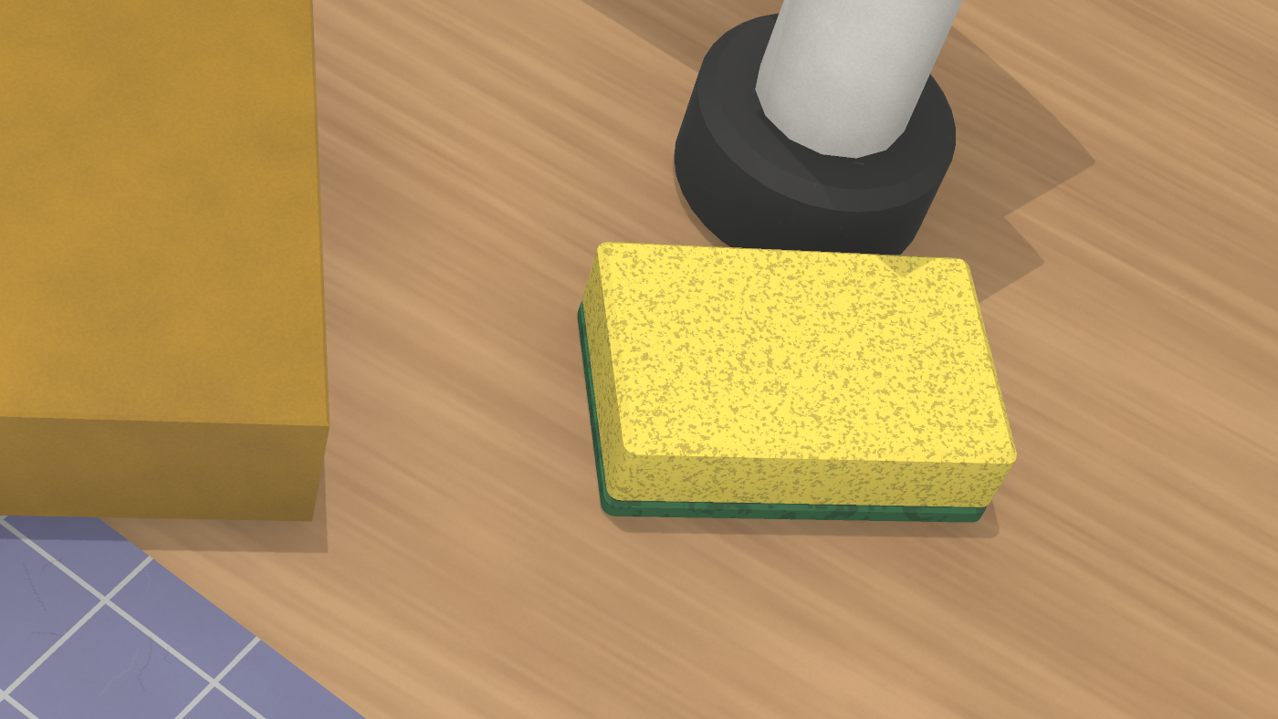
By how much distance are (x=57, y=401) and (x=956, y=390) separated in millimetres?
211

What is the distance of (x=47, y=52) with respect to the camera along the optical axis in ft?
1.78

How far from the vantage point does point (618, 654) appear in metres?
0.53

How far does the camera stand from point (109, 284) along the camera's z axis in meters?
0.51

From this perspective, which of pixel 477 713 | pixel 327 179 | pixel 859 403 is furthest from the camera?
pixel 327 179

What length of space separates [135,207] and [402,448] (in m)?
0.08

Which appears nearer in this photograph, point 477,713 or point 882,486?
point 477,713

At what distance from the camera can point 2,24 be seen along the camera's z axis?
54.4 cm

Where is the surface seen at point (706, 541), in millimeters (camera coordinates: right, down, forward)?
(16, 43, 550)

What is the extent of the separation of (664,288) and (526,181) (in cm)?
6.9

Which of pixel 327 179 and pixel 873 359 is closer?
pixel 873 359

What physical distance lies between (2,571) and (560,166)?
0.19 m

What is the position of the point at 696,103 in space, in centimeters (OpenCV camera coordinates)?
(1.5, -6.6, 59.7)

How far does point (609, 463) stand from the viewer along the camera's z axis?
0.54 m

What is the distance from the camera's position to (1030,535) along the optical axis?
572 millimetres

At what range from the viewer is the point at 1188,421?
0.61 m

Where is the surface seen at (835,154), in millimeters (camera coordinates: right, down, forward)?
(50, -52, 587)

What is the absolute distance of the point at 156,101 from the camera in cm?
54.0

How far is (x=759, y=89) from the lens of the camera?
1.944 feet

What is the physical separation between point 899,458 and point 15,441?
0.660ft

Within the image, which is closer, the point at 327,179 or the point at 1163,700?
the point at 1163,700

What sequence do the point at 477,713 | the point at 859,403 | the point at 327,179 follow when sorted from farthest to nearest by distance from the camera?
the point at 327,179
the point at 859,403
the point at 477,713

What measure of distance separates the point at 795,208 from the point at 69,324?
0.19 m
